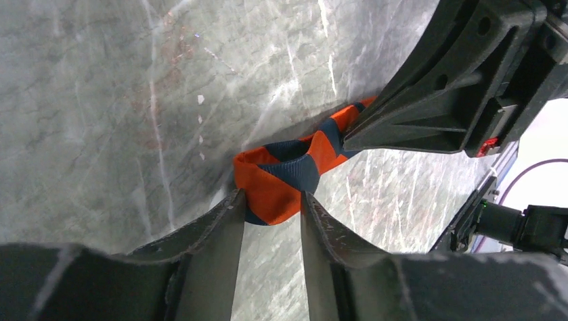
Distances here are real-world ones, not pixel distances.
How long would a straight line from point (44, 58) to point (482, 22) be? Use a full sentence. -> The estimated distance from point (482, 22) to point (44, 58) is 0.186m.
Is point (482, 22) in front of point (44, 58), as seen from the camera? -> no
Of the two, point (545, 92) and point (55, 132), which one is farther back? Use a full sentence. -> Of point (545, 92) and point (55, 132), the one sitting further away is point (545, 92).
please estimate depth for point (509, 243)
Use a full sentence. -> Looking through the camera, point (509, 243) is about 0.489m away.
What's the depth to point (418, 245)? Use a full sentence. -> The photo places point (418, 245) at a depth of 0.392m.
